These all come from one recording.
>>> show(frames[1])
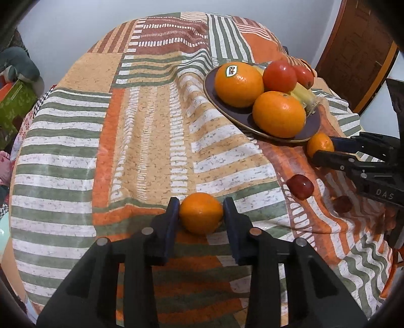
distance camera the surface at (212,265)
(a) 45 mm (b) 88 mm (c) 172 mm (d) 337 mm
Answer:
b
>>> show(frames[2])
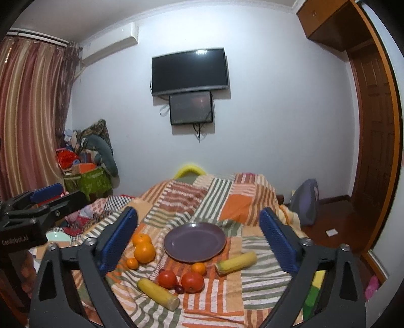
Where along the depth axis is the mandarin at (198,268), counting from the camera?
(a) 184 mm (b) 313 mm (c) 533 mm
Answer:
b
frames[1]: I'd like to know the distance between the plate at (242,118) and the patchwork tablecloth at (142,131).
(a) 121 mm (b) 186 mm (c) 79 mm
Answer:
a
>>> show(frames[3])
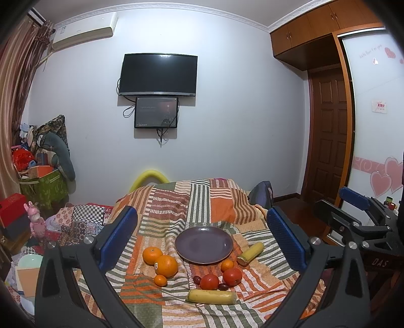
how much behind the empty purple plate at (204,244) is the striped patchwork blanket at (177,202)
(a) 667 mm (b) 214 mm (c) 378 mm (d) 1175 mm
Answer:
b
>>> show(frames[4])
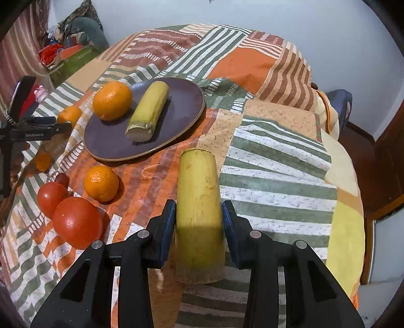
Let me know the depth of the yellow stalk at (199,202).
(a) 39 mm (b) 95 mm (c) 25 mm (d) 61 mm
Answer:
b
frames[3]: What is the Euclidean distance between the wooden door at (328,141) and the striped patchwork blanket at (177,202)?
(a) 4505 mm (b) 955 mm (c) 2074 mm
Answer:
c
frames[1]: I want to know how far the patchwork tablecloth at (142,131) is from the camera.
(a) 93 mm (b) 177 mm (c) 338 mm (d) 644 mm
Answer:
b
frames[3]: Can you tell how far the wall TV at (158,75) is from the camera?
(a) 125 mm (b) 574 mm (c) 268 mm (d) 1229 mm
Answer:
d
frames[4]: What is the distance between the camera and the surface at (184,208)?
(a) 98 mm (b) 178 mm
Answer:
a
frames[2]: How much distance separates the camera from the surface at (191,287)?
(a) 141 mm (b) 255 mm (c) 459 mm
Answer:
b
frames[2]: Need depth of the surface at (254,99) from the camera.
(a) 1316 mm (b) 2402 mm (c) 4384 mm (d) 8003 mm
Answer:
a
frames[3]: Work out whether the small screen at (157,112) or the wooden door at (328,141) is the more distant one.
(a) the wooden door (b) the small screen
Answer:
a
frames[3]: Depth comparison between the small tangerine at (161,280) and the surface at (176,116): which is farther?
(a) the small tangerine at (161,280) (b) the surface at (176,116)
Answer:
b
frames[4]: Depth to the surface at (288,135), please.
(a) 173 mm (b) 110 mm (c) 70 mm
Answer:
a
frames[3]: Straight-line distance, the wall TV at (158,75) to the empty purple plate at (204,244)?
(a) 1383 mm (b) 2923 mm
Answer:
a
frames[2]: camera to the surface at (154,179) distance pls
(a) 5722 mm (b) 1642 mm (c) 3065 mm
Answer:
b
